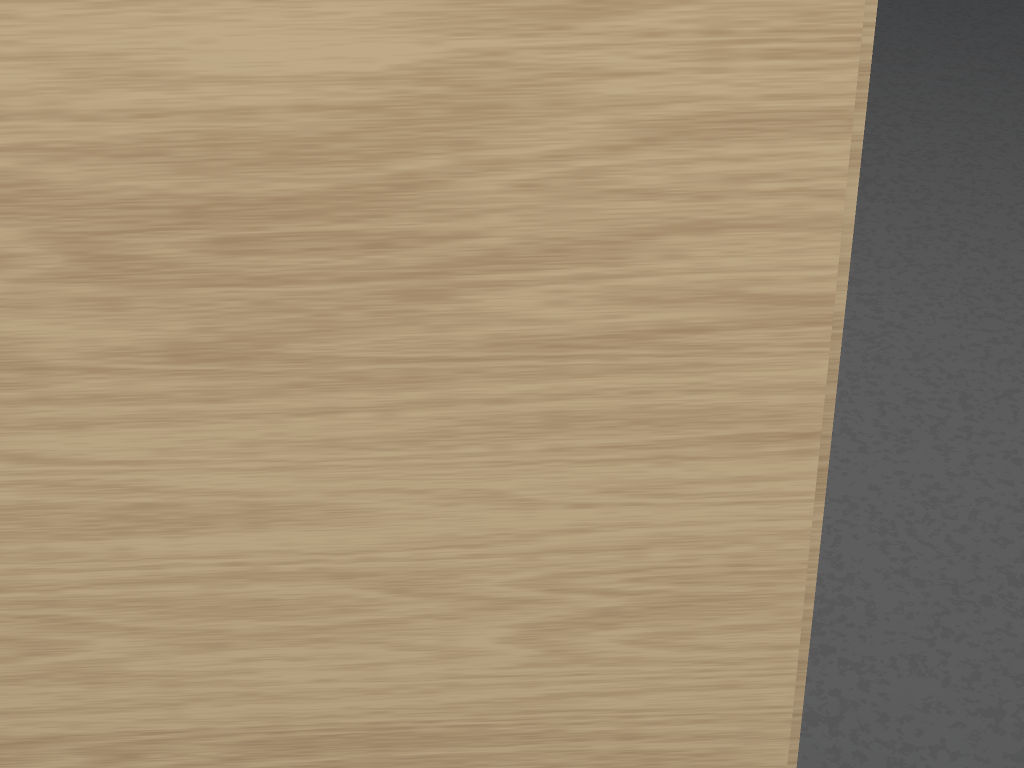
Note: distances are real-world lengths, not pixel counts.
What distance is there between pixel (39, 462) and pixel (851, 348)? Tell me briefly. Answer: About 40.0 inches.
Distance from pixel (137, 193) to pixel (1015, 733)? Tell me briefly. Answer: approx 29.6 inches
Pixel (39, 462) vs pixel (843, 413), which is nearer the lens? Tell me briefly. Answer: Going with pixel (39, 462).
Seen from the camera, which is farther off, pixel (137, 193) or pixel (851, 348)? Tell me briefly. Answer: pixel (851, 348)
